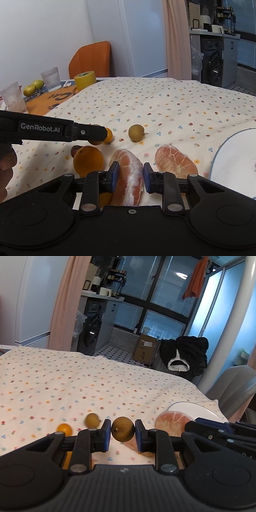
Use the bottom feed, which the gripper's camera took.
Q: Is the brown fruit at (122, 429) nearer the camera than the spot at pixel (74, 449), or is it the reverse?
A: Closer: the spot at pixel (74, 449)
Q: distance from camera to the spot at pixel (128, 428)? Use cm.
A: That's 13.8 centimetres.
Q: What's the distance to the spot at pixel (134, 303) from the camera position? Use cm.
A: That's 252.5 centimetres.
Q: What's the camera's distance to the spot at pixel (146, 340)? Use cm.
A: Its depth is about 246.7 centimetres.
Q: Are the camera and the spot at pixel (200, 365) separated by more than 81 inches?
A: no
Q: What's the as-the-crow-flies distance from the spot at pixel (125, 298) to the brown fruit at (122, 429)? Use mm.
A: It comes to 2857 millimetres.
